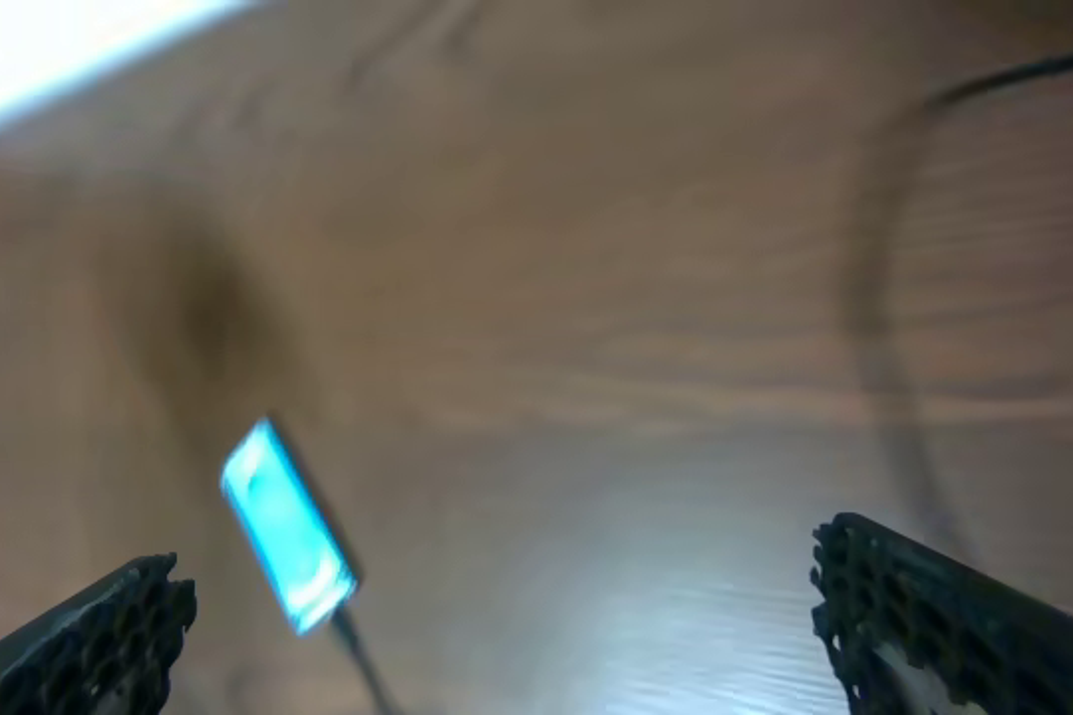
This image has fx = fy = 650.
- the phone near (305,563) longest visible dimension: 147 millimetres.
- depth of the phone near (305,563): 458 millimetres.
